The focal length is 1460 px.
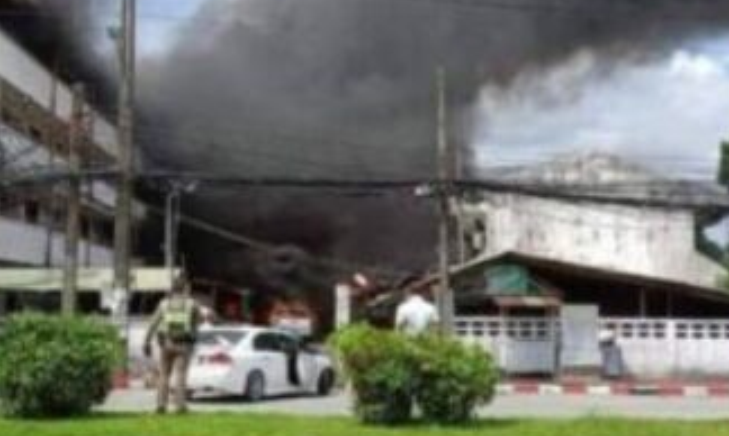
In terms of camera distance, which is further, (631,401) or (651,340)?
(651,340)

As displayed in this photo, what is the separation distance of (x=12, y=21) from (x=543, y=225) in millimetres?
22445

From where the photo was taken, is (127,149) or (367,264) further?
(367,264)

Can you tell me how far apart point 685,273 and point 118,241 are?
113 ft

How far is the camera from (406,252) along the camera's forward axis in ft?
165

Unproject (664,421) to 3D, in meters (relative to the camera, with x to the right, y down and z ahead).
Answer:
(3.02, 2.05, 14.85)

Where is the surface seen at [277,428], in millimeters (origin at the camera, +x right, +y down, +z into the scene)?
(-834, 2020, 14047)

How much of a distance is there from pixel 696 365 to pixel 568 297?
5097mm

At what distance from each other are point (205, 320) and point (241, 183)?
2.63m

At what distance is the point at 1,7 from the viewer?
163ft

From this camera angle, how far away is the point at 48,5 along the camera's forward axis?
51871 millimetres

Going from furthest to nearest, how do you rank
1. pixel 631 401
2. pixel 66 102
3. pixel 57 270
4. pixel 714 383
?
pixel 66 102 > pixel 57 270 > pixel 714 383 > pixel 631 401

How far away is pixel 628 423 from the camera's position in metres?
14.5

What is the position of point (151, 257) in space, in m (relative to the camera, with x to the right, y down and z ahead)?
(-8.74, 1.62, 59.77)

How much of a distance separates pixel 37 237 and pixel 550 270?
21.2 m

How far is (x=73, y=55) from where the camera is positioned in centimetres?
5495

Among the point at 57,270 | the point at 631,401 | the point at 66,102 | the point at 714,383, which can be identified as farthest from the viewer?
the point at 66,102

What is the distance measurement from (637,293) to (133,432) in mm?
25025

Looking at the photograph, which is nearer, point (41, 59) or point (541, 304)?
point (541, 304)

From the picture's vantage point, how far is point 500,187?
2706cm

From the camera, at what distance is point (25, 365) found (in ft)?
47.9

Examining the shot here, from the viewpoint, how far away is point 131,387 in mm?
25348

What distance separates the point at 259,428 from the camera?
46.0ft
